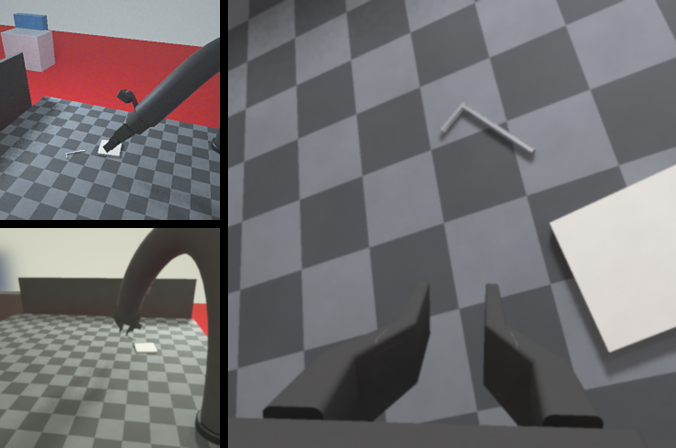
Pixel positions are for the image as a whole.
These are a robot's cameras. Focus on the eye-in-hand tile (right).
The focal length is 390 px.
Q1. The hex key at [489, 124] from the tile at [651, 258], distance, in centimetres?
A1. Roughly 12.8 centimetres.

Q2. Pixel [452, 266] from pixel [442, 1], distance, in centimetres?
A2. Roughly 21.1 centimetres.

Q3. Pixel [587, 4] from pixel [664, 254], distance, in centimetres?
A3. Roughly 17.6 centimetres.

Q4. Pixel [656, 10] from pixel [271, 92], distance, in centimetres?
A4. Roughly 30.7 centimetres.

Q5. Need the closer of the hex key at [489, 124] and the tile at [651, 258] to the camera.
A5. The tile.

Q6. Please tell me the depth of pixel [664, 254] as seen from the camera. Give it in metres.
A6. Roughly 0.185 metres.

